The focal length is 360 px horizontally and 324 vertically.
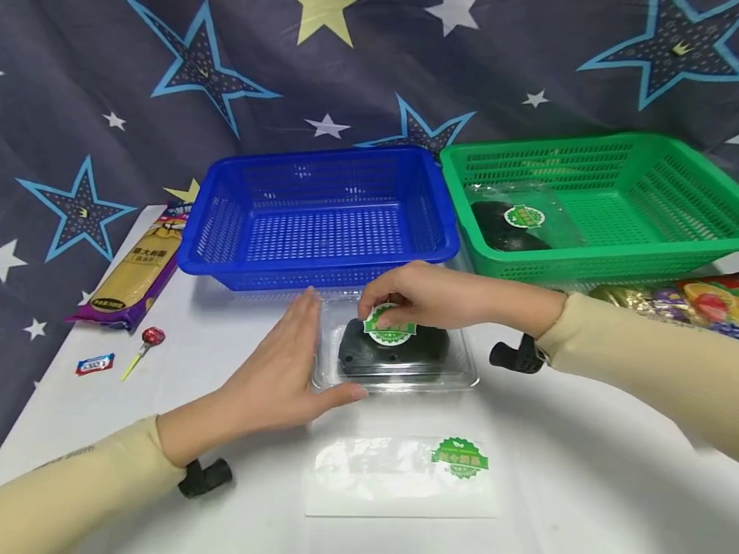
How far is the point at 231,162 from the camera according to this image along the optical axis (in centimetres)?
56.1

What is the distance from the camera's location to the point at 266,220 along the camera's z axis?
2.016 ft

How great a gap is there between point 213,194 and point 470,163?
1.337 feet

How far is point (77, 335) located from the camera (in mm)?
473

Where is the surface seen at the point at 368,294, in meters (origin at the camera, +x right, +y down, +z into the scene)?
(-0.001, 0.019, 0.364)

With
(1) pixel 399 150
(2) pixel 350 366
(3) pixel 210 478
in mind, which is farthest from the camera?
(1) pixel 399 150

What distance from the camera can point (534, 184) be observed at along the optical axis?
57.0 centimetres

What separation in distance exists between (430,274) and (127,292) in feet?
1.410

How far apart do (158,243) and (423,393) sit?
0.470 meters

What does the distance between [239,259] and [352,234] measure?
187 millimetres

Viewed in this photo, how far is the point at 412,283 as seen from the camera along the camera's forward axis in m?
0.329

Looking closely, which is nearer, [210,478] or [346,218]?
[210,478]

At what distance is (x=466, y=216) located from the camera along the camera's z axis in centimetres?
46.3

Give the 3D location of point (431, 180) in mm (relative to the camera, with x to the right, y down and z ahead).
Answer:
(85, -150, 516)

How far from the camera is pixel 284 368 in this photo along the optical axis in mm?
327

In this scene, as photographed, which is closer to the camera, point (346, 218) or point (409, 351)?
point (409, 351)

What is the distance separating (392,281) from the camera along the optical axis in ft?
1.120

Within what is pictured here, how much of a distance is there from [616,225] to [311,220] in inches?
18.84

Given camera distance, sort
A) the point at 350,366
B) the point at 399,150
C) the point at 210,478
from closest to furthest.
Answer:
the point at 210,478 < the point at 350,366 < the point at 399,150

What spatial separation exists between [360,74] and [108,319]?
49.0 cm

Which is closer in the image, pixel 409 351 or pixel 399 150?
pixel 409 351

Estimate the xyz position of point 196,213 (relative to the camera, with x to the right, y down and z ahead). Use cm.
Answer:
(-23.9, -9.7, 47.9)

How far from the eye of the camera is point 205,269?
43.0 cm
